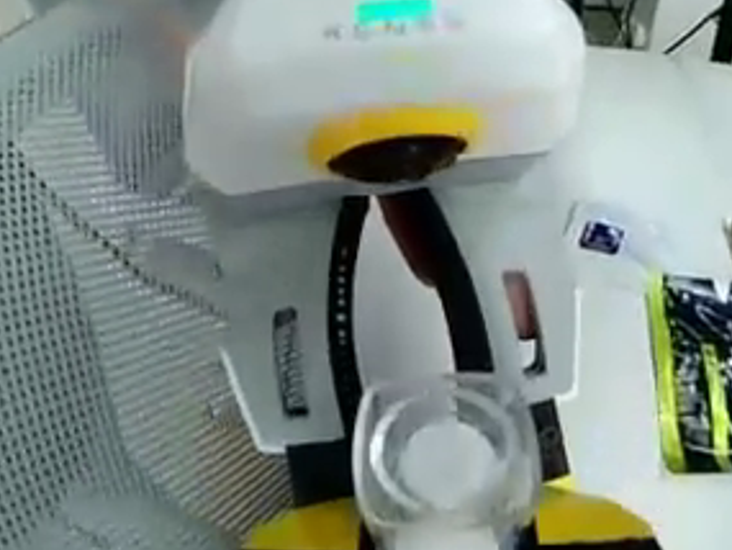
the spot at (391, 273) to the spot at (217, 83) straight line (cm)	20.8
the spot at (520, 186) observed depth (cm)	12.5
3D distance between the spot at (363, 147) and the spot at (520, 186) (cm)	6.0
depth reading for the spot at (217, 83) (cm)	7.1
the spot at (484, 32) to the spot at (296, 29) dist (cm)	2.4
more remote of the spot at (391, 273) and the spot at (296, 29)	spot at (391, 273)
closer: the spot at (363, 147) or the spot at (707, 422)	spot at (363, 147)
